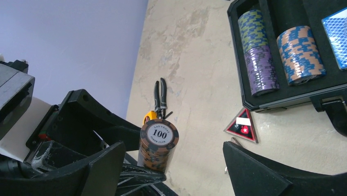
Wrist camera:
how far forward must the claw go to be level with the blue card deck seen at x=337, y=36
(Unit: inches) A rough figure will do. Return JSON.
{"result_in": 4}
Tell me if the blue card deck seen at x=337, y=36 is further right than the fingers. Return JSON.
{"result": true}
